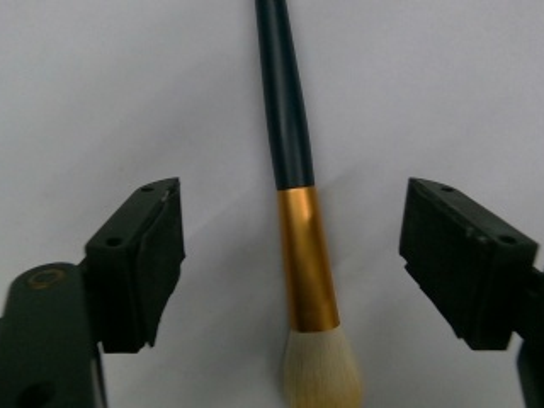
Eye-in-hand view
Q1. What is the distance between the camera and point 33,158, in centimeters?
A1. Point 33,158 sits about 12.7 cm away.

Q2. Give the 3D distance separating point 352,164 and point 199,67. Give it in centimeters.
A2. Just about 6.1 cm.

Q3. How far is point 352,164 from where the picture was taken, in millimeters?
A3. About 125 mm from the camera.

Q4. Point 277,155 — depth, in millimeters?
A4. 117 mm or so.

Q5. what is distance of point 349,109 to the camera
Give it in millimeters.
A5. About 124 mm.

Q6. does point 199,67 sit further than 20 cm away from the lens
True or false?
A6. False.

